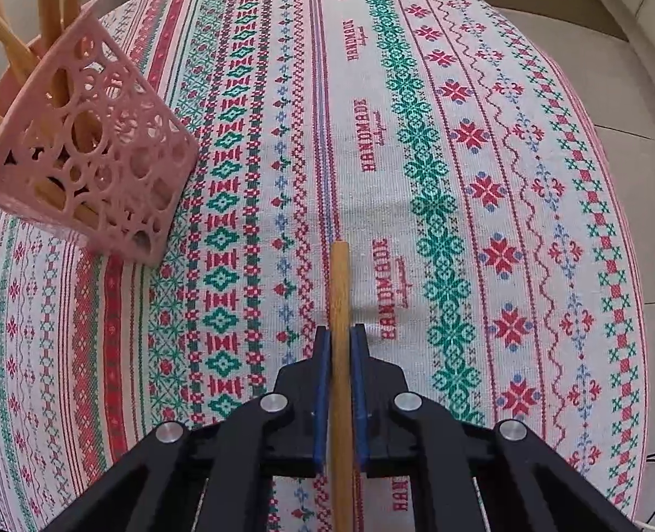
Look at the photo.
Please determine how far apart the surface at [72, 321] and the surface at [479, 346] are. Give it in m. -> about 0.253 meters
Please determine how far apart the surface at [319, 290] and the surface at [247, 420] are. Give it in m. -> about 0.089 meters
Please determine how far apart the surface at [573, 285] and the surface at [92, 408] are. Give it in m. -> about 0.292 meters
